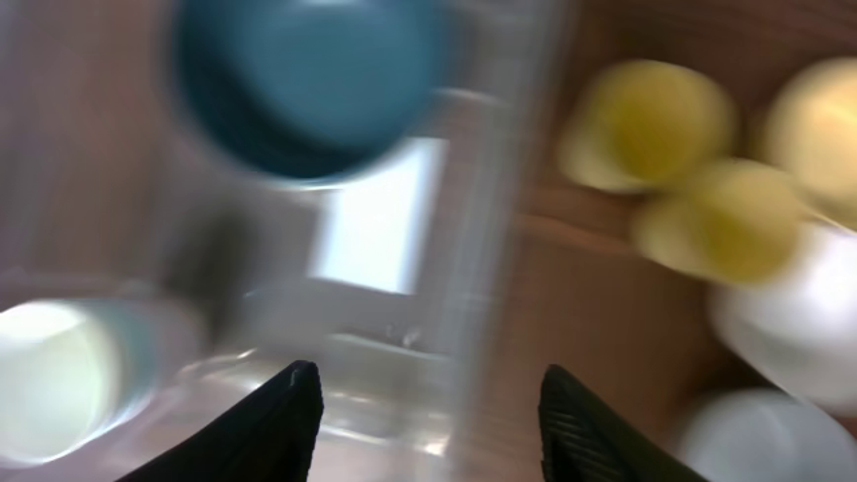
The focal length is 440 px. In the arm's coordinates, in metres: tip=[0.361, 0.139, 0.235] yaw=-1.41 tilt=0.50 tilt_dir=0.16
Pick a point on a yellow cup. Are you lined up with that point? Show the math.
Yellow cup: pixel (650, 126)
Going straight down, the gripper lands at: (425, 307)
Gap right in the image ≈ 0.139 m
Gap up in the image ≈ 0.117 m
Image right, in the arm's axes = (cos(yaw), sin(yaw)) = (cos(-1.41), sin(-1.41)) = (0.160, -0.987)
Image up, in the arm's axes = (-sin(yaw), cos(yaw)) = (0.987, 0.160)
Move = gap right × image right + gap up × image up = 0.139 × (0.160, -0.987) + 0.117 × (0.987, 0.160) = (0.138, -0.118) m
New position = tip + move = (0.361, 0.139) + (0.138, -0.118) = (0.499, 0.021) m
Length of the move = √(0.138² + (-0.118)²) = 0.182 m
Lined up (within 0.02 m)? 0.182 ≥ 0.02, so no
